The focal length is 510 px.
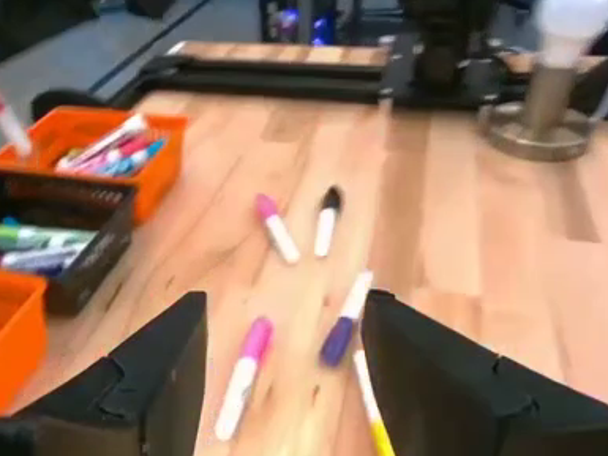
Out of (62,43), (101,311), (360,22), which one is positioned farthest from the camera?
(62,43)

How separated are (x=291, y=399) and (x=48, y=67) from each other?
3.423 m

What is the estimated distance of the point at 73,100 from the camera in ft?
1.813

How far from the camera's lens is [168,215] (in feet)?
1.465

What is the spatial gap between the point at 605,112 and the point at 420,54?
0.649 ft

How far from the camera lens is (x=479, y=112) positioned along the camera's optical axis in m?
0.571

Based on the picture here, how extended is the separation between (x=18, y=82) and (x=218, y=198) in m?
3.083

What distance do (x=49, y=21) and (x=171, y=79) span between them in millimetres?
421

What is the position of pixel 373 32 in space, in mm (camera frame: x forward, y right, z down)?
(2730, 354, -1024)

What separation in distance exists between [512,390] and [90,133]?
0.510 meters

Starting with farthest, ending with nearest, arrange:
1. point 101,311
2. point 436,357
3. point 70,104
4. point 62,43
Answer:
1. point 62,43
2. point 70,104
3. point 101,311
4. point 436,357

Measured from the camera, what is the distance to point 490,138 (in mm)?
533

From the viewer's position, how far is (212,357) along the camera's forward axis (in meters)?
0.325

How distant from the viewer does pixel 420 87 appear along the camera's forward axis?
0.594m

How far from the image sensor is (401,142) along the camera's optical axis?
21.24 inches

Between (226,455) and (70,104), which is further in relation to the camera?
(70,104)

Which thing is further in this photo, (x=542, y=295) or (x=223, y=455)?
(x=542, y=295)

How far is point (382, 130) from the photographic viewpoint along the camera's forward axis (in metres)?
0.562

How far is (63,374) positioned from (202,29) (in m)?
3.457

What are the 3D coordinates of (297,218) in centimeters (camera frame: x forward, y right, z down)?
(44.1, -0.7, -0.8)

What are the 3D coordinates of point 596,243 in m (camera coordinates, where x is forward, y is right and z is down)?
(0.414, 0.219, 0.012)

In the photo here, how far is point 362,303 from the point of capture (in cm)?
35.3

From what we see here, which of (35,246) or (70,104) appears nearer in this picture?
(35,246)
